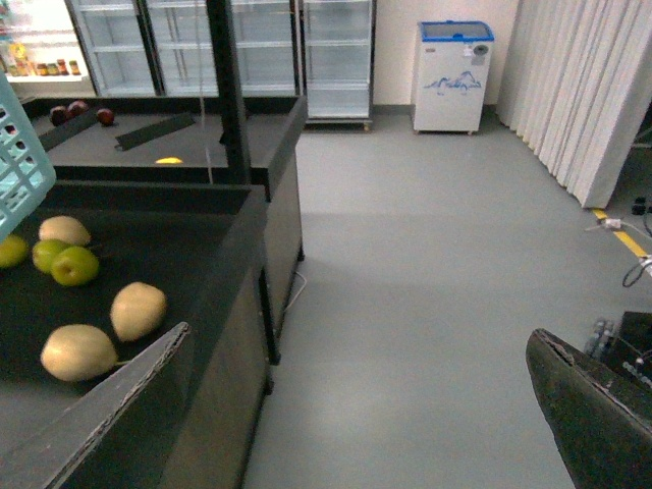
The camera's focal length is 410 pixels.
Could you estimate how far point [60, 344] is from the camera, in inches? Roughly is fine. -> 21 inches
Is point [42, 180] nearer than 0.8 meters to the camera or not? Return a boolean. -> true
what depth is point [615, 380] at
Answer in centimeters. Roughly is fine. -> 8 centimeters
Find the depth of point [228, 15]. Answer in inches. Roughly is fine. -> 35 inches
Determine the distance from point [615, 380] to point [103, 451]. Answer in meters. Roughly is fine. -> 0.09 meters
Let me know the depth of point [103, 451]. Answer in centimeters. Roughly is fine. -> 7 centimeters
